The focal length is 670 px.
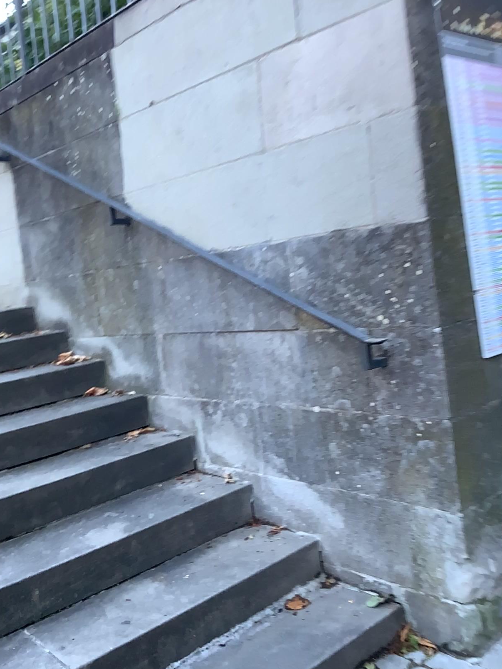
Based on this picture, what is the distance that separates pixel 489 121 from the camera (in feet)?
6.92

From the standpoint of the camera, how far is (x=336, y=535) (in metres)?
2.28

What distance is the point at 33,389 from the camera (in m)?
3.00

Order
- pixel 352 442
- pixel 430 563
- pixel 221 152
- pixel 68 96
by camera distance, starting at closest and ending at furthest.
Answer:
pixel 430 563 → pixel 352 442 → pixel 221 152 → pixel 68 96

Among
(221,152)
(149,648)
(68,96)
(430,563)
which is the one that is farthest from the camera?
(68,96)

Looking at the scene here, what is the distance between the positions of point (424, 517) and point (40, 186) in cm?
264

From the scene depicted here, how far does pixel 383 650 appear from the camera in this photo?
1999mm

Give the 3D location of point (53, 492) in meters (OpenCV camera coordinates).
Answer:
(-0.70, 0.56, 2.38)

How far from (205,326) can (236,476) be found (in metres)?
0.61

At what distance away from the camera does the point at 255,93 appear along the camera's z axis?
2.35 metres

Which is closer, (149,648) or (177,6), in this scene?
(149,648)

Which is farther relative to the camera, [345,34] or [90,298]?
[90,298]

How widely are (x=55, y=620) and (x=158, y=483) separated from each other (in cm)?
76

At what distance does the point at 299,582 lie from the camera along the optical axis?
225 centimetres

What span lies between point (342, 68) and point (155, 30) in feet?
3.45

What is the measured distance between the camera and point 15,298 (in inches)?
164

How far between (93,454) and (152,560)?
548mm

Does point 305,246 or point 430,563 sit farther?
point 305,246

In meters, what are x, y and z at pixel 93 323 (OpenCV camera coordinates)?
(-0.79, -0.05, 3.34)

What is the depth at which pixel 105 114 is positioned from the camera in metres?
3.08

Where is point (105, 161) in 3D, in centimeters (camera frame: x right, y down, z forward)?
(-67, -80, 311)

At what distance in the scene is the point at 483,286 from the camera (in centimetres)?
206

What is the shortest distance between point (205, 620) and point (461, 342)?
1128 millimetres
